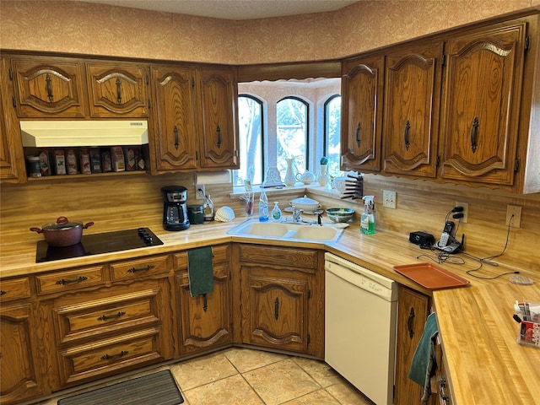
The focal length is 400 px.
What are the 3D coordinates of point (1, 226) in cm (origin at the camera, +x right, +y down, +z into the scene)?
(-180, 16, 267)

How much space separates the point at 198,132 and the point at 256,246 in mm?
931

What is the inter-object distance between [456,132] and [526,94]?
364 millimetres

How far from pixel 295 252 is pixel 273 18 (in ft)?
5.44

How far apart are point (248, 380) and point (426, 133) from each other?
188 cm

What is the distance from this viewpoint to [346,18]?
8.69 ft

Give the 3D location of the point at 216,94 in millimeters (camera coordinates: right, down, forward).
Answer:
(-394, -791, 2939)

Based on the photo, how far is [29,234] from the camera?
2756mm

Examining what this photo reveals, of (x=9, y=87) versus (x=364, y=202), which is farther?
(x=364, y=202)

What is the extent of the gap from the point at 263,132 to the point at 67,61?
67.9 inches

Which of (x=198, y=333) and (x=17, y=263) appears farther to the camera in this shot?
(x=198, y=333)

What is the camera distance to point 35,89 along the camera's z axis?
2402 mm

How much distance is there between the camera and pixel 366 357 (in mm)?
2289

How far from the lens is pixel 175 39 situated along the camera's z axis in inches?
108

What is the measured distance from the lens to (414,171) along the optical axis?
2283 millimetres

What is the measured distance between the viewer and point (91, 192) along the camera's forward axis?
2926 mm

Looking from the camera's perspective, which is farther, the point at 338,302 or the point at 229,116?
the point at 229,116

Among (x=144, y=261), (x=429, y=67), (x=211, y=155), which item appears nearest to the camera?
(x=429, y=67)

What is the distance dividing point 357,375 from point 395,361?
13.6 inches

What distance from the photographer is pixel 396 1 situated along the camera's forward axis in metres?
2.27

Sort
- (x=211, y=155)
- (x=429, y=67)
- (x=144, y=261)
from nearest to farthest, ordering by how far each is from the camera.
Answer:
(x=429, y=67) < (x=144, y=261) < (x=211, y=155)

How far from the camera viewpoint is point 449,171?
2.08 m

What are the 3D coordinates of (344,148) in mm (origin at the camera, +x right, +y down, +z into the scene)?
(523, -375, 2797)
